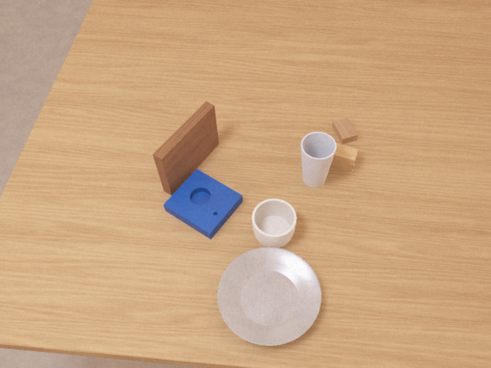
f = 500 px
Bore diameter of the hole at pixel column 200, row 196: 4 centimeters
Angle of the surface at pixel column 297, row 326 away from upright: 61 deg
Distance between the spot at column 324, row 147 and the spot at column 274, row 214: 17 centimeters
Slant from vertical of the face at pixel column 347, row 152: 90 deg
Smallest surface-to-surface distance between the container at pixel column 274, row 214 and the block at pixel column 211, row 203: 5 centimeters
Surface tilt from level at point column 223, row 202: 0 deg
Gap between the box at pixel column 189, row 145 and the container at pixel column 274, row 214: 18 centimeters
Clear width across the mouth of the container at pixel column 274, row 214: 8 centimeters
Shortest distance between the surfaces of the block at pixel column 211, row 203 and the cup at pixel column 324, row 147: 13 centimeters
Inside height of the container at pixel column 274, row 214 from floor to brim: 5 centimeters
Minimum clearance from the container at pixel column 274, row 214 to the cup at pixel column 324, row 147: 8 centimeters
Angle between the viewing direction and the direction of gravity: 35 deg
